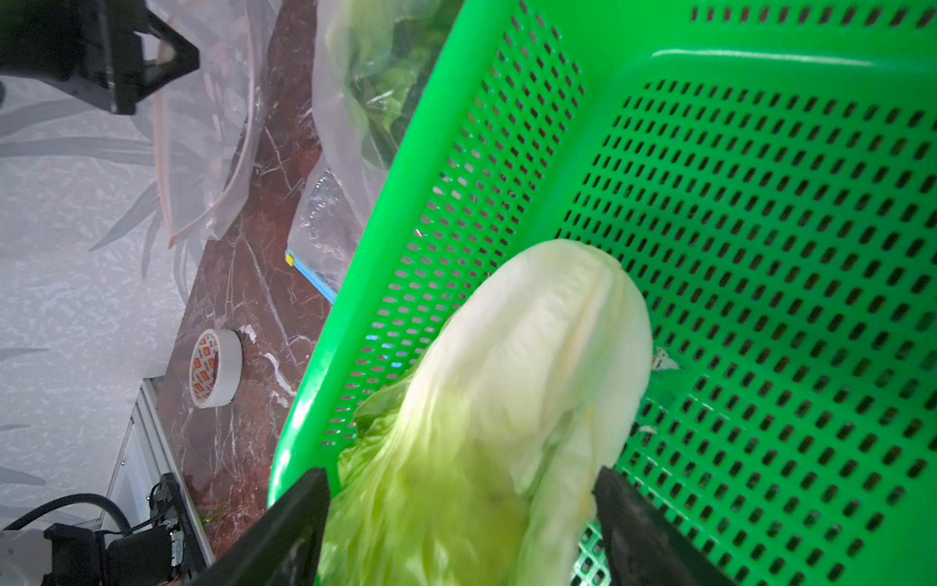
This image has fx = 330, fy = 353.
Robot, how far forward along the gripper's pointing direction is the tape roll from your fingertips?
261 mm

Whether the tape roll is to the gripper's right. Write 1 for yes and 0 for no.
0

